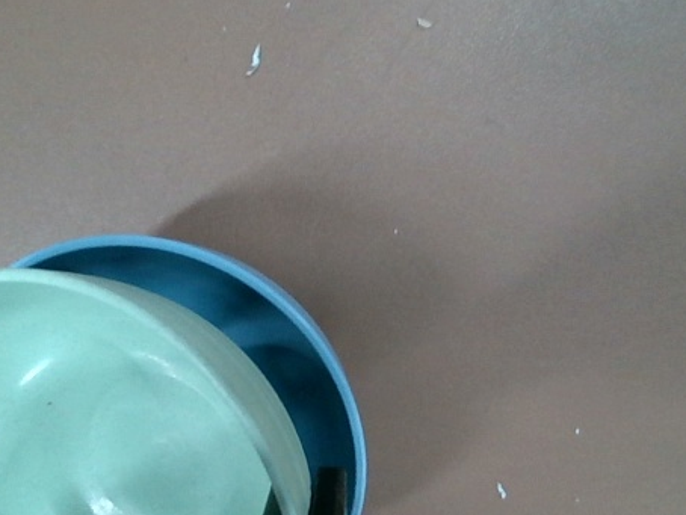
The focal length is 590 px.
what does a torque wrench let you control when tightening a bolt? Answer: the tightening torque
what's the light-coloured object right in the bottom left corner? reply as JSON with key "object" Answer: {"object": "pale green bowl"}
Measured from the camera, is the green bowl @ <58, 434> farther than point <5, 224>? True or false? Answer: False
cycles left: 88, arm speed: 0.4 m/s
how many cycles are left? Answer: There are 88 cycles left.
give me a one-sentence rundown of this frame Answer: A pale green bowl sits over a larger blue dish at the lower left of a brownish surface dotted with small white flecks.
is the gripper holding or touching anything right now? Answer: A dark piece that looks like a gripper finger is at the rim of the pale green bowl, but it's unclear whether it's gripping it.
